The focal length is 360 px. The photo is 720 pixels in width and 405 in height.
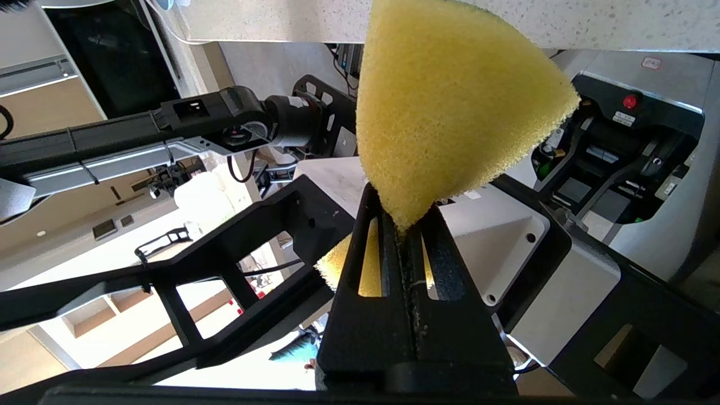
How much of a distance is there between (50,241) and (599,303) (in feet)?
12.15

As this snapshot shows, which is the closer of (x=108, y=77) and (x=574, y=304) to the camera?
(x=574, y=304)

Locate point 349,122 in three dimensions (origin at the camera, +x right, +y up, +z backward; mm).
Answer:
(-23, 135, -604)

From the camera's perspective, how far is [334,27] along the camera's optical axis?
20.07 inches

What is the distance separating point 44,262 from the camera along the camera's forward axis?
2699mm

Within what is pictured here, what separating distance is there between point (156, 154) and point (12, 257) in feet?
10.89

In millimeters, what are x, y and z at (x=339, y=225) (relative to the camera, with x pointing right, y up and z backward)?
(-17, -16, -267)

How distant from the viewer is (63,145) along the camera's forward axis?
42.3cm

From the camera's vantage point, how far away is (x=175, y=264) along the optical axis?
26.0cm

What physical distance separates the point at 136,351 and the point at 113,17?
3.27m

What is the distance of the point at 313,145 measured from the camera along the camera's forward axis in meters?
0.64

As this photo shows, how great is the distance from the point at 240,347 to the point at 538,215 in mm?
341

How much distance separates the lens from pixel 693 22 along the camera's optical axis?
227mm

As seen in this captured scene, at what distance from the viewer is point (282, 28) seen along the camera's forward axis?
0.62m

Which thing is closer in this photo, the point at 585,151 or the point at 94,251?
the point at 585,151

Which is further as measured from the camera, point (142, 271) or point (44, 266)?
point (44, 266)

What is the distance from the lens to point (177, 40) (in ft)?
3.79
